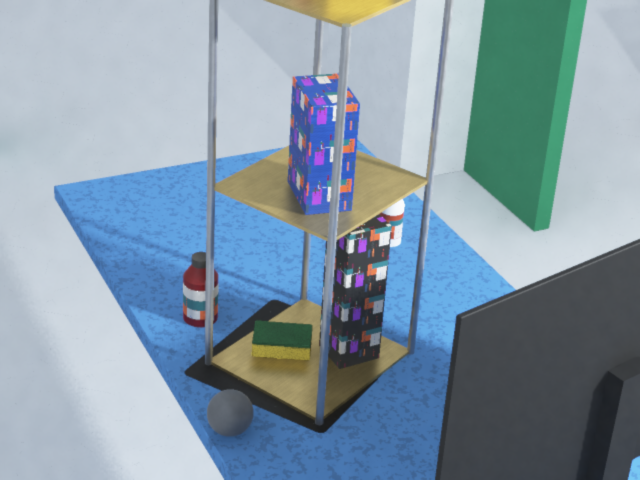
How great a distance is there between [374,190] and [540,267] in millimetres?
2168

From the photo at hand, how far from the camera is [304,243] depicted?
214.9 cm

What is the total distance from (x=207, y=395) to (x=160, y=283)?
1.029 feet

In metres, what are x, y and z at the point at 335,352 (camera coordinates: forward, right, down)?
(2.045, 0.024, 0.173)

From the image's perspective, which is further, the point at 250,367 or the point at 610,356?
the point at 250,367

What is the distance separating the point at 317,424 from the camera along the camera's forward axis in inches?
76.20

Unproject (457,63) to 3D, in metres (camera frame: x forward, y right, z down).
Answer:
(4.250, 0.439, -0.563)

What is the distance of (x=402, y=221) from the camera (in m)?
2.36

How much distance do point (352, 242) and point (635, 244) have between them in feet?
1.68

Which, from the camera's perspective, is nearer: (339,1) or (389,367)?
(339,1)

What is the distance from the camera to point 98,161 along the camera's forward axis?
4404 mm

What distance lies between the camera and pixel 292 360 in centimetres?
205.9

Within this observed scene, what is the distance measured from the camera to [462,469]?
1.51m

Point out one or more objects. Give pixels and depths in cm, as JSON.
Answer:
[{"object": "ball", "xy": [230, 413], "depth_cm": 186.3}]

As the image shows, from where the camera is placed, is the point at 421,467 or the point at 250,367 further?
the point at 250,367

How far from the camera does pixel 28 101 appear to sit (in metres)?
4.76

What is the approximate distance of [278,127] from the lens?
15.396 ft

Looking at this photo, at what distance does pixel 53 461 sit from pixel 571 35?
1883 mm
